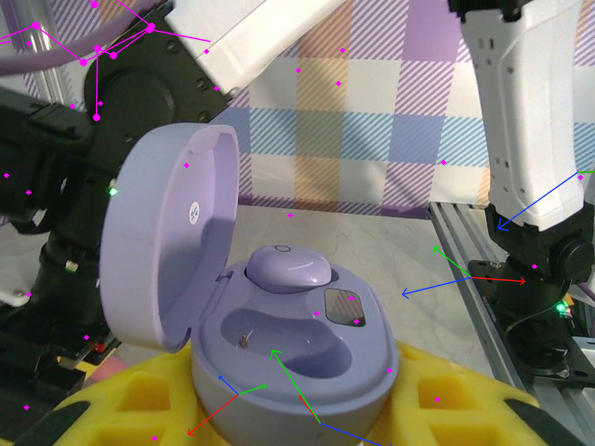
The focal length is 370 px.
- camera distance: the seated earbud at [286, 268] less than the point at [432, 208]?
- yes
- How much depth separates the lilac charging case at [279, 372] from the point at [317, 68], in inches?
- 22.2 inches
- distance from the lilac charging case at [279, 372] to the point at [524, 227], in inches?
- 13.9 inches
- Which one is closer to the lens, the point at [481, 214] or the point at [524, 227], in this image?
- the point at [524, 227]
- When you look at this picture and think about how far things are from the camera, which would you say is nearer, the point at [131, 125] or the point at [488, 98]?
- the point at [131, 125]
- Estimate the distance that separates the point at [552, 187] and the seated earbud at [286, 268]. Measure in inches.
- 12.4 inches
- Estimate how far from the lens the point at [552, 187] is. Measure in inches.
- 12.1 inches
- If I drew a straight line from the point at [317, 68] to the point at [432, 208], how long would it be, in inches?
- 13.1 inches
